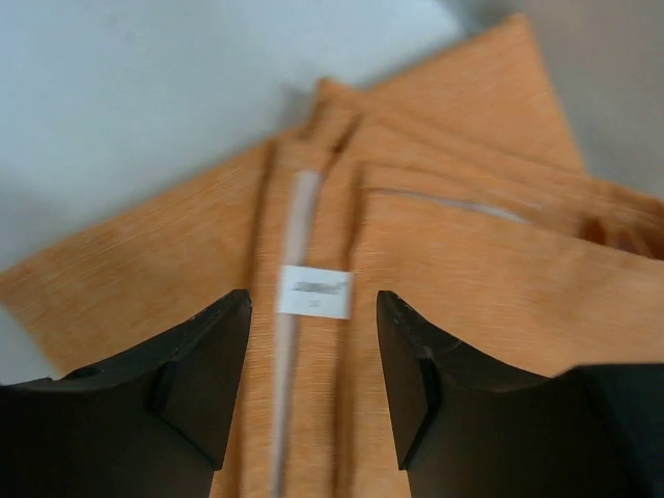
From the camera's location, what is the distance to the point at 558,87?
1.025 feet

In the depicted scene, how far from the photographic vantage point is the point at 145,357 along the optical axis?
0.276ft

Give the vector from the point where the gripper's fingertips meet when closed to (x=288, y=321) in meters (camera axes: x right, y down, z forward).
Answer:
(-0.018, 0.018, 0.060)

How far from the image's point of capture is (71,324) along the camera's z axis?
17.1cm

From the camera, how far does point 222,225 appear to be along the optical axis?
0.198 m

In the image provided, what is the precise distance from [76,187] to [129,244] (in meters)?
0.037

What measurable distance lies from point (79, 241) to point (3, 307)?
4.1 centimetres

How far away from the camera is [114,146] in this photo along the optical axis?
19.2 centimetres

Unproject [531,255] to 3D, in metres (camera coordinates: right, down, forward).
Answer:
(0.139, 0.001, 0.285)

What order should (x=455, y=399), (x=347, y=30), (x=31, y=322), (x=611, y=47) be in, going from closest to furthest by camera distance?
(x=455, y=399) → (x=31, y=322) → (x=347, y=30) → (x=611, y=47)

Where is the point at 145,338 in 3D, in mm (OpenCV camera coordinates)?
(-85, 38, 181)

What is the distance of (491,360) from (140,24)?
0.718ft

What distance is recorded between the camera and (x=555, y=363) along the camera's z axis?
296 millimetres

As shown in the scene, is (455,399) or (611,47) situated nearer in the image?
(455,399)

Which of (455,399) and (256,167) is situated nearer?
(455,399)

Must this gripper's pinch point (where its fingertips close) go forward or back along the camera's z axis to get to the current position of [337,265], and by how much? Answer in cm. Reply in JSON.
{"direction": "forward", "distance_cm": 7.5}

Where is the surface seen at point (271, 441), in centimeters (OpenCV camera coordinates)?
(-3.2, 9.4, 20.3)

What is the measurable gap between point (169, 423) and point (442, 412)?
1.95 inches

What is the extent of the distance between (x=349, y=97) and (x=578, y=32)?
0.175 metres

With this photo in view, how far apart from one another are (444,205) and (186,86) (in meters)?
0.161

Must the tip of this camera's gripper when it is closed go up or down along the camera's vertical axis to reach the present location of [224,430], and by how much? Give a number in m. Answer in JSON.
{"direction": "down", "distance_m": 0.033}

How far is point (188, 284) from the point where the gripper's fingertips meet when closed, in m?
0.072

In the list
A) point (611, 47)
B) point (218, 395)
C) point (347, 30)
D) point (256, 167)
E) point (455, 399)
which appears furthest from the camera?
point (611, 47)

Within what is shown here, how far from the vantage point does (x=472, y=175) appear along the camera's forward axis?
0.258 metres

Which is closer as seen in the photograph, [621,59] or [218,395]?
[218,395]

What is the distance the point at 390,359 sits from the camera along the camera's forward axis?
0.396ft

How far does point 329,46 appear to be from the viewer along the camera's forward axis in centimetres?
24.1
